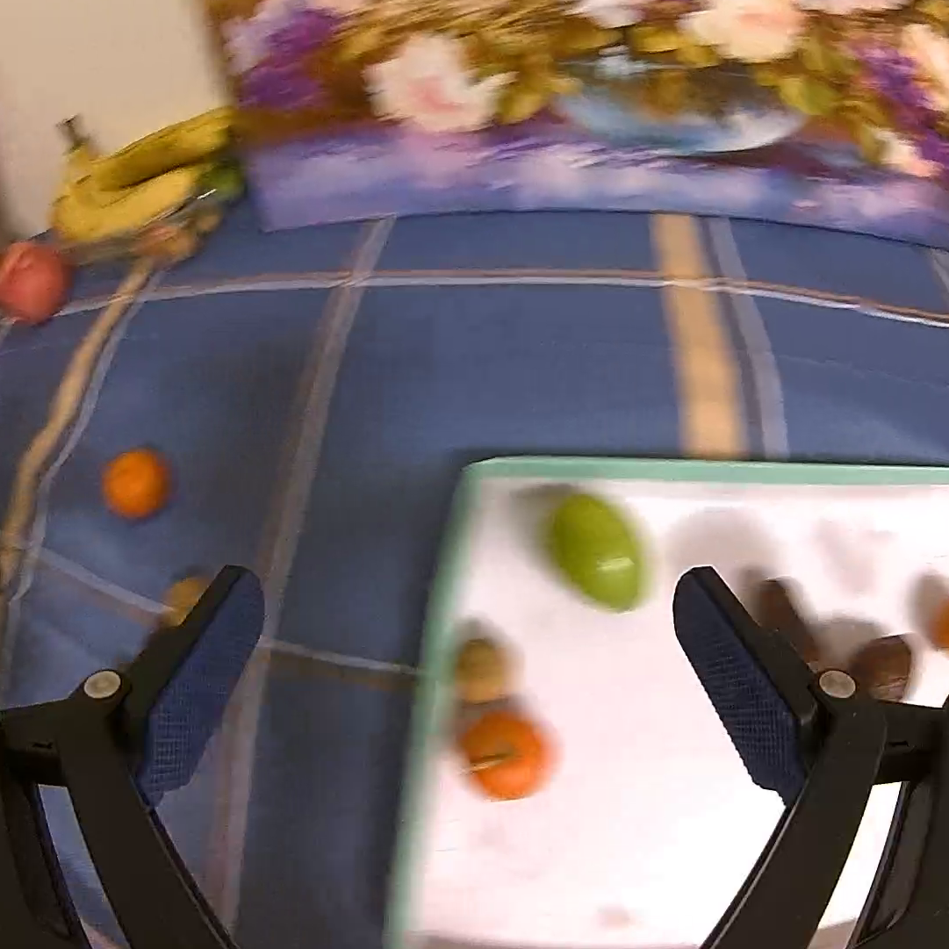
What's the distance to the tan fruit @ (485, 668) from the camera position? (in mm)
192 millimeters.

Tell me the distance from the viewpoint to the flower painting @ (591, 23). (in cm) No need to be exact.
25 centimeters.

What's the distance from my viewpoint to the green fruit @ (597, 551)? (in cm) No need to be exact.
20 centimeters.

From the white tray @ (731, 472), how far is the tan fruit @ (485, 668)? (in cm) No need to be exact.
13 centimeters.

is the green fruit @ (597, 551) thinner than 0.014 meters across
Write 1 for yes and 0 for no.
0

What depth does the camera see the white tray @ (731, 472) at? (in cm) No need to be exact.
21 centimeters.

